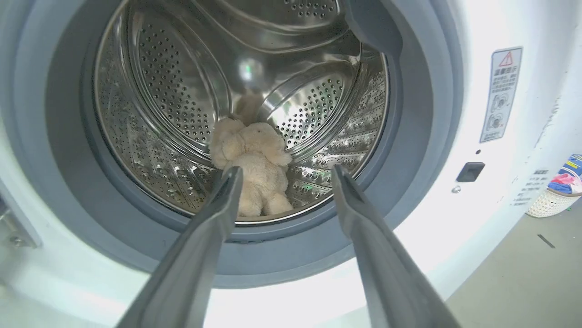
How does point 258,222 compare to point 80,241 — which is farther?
point 258,222

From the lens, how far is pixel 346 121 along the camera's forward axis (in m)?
0.566

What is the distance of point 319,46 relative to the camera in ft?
1.569

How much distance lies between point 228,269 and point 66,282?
0.162 meters

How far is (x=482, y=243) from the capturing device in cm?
24.9

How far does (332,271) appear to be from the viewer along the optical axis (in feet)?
0.898

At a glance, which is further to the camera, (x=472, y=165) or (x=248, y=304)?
(x=248, y=304)

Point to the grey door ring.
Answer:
[409, 137]

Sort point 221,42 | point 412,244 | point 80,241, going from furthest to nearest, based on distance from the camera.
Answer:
point 221,42
point 412,244
point 80,241

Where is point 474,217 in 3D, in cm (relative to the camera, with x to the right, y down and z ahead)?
(20.2, 6.4, 23.0)

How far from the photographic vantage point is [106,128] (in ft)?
0.735

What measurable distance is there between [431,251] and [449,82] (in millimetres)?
203

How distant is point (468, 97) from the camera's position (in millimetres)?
168

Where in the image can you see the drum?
[159,91]

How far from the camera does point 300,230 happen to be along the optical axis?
297 mm

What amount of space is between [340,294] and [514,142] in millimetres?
262

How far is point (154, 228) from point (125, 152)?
0.301 ft

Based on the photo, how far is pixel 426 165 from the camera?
7.64 inches

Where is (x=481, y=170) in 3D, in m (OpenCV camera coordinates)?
(0.191, 0.012, 0.209)

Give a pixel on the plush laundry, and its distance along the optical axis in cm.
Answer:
[254,164], 44.2 cm
